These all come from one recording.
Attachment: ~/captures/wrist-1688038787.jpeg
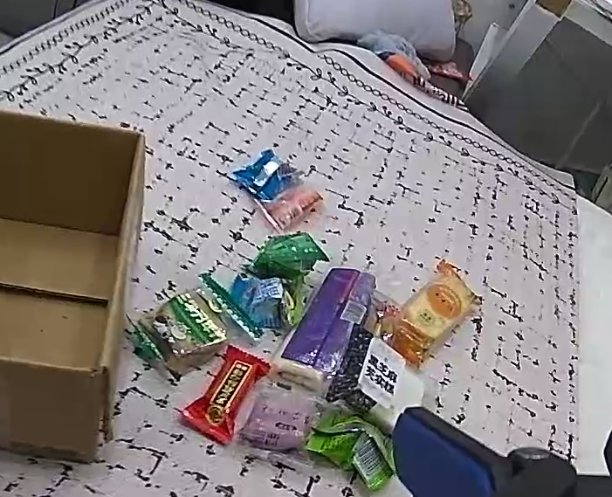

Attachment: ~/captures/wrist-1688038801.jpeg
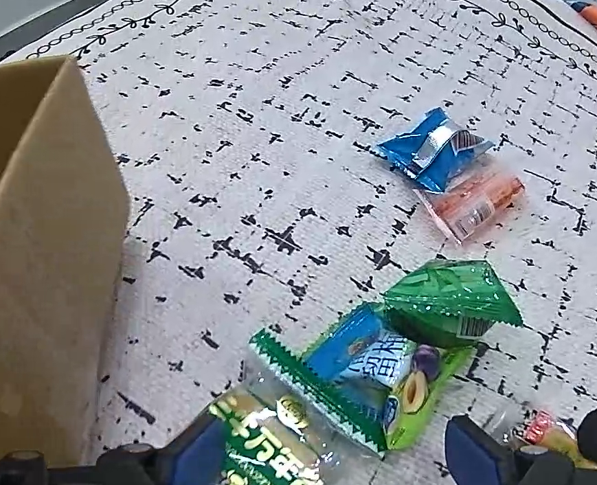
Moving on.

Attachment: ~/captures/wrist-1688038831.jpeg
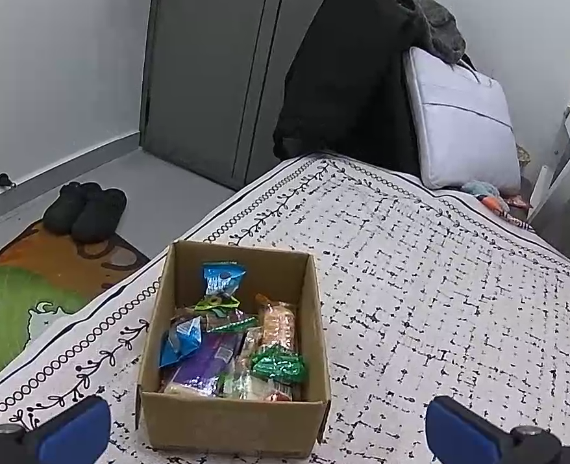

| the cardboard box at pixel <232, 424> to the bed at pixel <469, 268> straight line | 0.507 m. |
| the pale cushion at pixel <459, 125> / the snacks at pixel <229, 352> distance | 0.707 m. |
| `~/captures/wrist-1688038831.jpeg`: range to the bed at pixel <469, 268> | 0.730 m. |
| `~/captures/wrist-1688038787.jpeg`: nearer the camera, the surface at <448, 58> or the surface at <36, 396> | The surface at <36, 396>. |
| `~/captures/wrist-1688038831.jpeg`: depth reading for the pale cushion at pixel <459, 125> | 0.925 m. |
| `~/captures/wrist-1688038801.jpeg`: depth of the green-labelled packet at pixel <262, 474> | 0.148 m. |
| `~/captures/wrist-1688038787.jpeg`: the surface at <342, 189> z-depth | 0.620 m. |
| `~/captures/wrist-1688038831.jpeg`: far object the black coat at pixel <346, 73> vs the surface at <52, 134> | The surface at <52, 134>. |
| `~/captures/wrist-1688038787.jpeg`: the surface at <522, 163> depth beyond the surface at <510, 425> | 0.315 m. |
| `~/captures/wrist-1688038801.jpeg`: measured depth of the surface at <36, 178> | 0.125 m. |
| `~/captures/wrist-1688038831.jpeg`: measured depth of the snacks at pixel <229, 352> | 0.459 m. |
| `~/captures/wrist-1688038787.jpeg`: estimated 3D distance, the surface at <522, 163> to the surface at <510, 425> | 0.411 m. |
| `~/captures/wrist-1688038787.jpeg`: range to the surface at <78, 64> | 0.620 m. |
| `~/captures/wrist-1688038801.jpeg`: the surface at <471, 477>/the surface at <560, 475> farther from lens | The surface at <471, 477>. |
